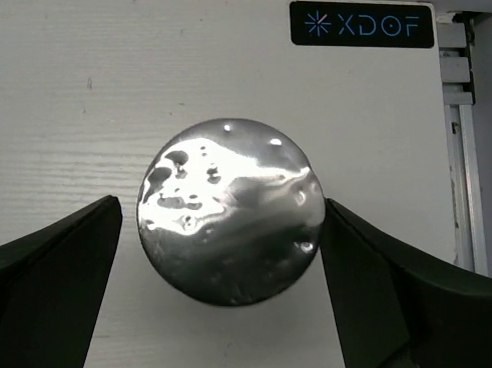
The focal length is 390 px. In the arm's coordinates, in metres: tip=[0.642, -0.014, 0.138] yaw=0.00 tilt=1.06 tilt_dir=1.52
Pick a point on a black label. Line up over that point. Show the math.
Black label: pixel (362, 24)
Spot straight below the gripper: (218, 207)
Error right in the picture ~ 0.110 m
Error up in the picture ~ 0.142 m
Picture right, in the arm's axes = (cos(yaw), sin(yaw)) = (cos(0.00), sin(0.00)) = (1.000, 0.000)
Picture up, in the arm's axes = (-sin(yaw), cos(yaw)) = (0.000, 1.000)
Move = error right * picture right + error up * picture up = 0.110 * (1.000, 0.000) + 0.142 * (0.000, 1.000) = (0.110, 0.142) m
New position = tip + move = (0.642, -0.014) + (0.110, 0.142) = (0.752, 0.128) m
Length of the move = sqrt(0.110**2 + 0.142**2) = 0.180 m
Lined up to begin with (within 0.02 m)? 0.180 >= 0.02, so no
